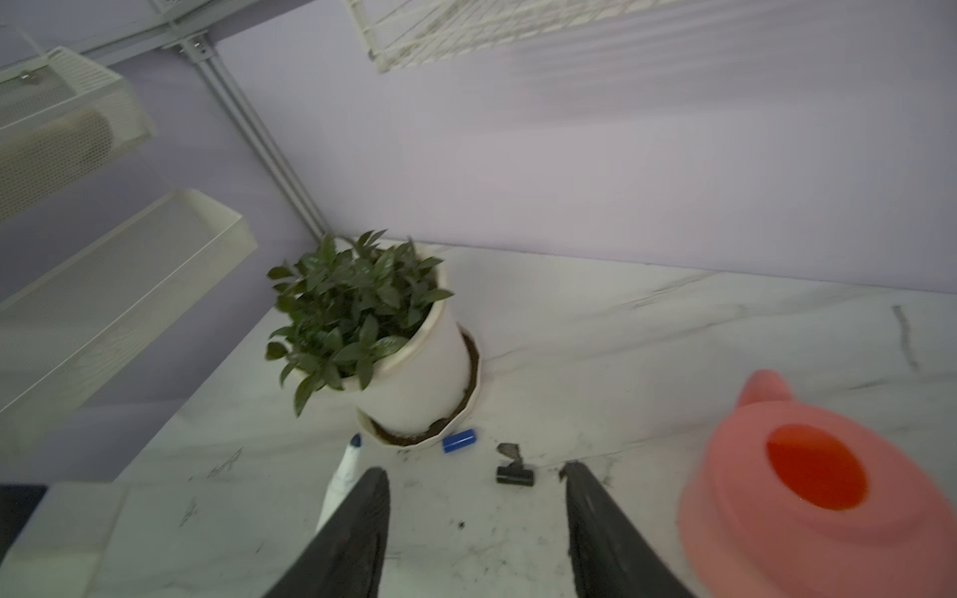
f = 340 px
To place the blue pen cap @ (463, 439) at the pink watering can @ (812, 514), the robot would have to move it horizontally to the right in the image.
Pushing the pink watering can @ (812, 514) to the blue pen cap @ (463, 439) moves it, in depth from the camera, farther
